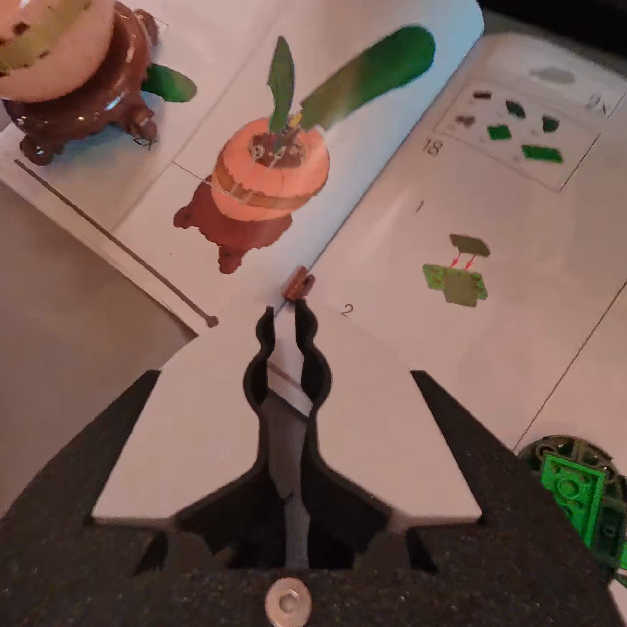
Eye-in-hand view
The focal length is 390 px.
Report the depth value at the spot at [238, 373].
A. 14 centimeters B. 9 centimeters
B
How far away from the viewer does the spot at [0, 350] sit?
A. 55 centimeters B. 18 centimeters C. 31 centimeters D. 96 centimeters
B
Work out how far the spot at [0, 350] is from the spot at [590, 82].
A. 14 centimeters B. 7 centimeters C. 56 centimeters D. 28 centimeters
D
